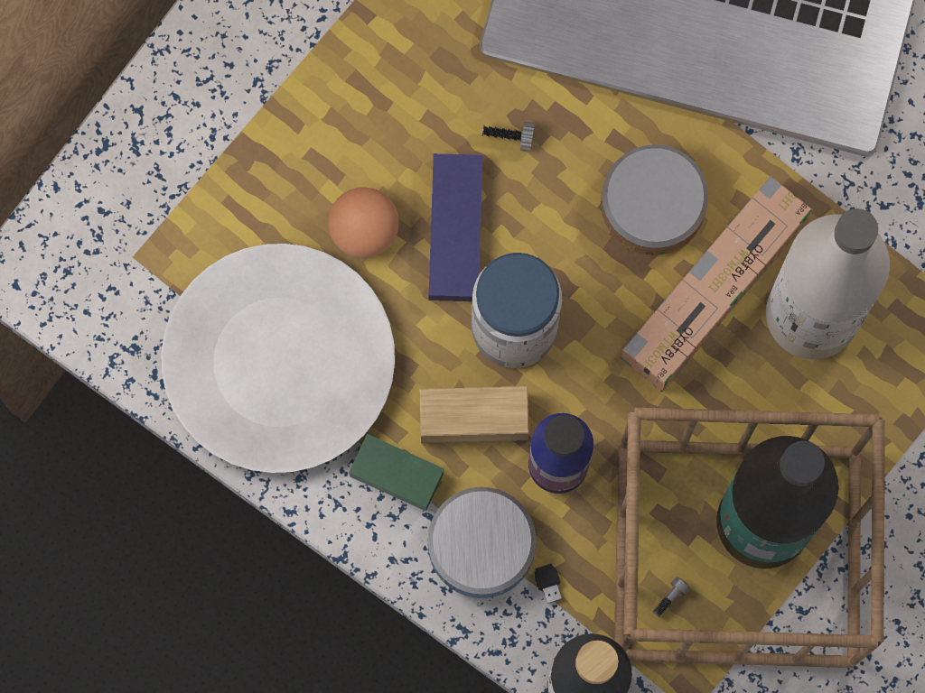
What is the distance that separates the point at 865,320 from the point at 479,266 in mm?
314

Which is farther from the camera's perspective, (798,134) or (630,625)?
(798,134)

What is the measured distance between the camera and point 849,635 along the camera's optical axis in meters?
2.50

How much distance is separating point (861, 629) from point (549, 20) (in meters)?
0.55

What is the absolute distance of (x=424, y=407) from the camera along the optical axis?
2.66 meters

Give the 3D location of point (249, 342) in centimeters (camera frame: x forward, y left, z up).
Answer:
(269.6, 17.0, 0.3)

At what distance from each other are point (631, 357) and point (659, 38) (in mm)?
272

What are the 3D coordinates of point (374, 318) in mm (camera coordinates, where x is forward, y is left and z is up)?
(2684, 70, 22)

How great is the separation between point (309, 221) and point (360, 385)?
144 mm

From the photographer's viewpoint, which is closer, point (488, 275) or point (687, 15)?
point (488, 275)

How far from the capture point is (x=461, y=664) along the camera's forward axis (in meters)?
3.37

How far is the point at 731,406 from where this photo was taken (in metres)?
2.69

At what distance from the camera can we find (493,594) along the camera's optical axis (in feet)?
8.66

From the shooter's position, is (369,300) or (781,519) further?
(369,300)

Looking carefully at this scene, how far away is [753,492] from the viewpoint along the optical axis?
97.16 inches

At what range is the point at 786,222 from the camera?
2.68m

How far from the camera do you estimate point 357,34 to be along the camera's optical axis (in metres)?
2.75
